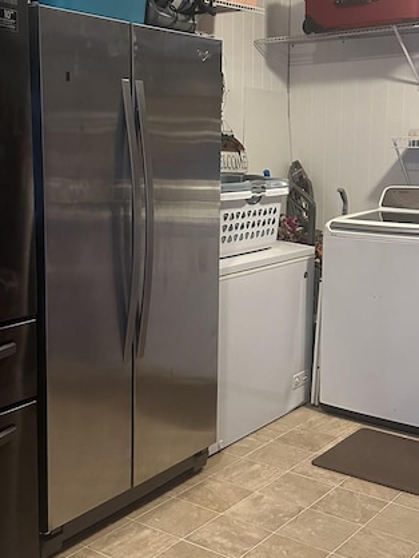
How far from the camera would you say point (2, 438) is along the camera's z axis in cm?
208

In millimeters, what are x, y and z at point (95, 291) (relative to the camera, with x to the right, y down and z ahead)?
(-354, 38, 2399)

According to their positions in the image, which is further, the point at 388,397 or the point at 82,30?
the point at 388,397

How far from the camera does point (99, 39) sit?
2.29 meters

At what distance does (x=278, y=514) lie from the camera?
276cm

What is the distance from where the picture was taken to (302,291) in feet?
12.0

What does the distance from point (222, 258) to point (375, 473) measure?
109 cm

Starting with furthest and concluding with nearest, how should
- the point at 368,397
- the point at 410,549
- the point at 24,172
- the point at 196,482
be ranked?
the point at 368,397, the point at 196,482, the point at 410,549, the point at 24,172

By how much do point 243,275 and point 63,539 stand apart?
1278 mm

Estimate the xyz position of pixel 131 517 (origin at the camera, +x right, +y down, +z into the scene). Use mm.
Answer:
(-273, 838, 2736)

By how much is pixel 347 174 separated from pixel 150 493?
239 cm

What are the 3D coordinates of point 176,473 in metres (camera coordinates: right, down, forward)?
(-0.12, 0.74, 2.96)

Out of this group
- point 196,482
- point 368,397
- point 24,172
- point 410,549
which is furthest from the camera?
point 368,397

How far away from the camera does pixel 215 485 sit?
118 inches

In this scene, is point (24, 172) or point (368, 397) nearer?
point (24, 172)

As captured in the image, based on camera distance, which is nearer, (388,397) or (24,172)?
(24,172)

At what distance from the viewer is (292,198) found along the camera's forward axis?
4.54 meters

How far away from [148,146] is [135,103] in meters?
0.15

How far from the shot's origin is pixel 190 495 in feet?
9.54

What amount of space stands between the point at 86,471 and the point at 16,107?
1.16 metres

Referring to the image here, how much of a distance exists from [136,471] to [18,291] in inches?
35.6

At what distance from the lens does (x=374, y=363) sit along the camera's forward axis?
3.55 meters

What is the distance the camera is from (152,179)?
2.56m
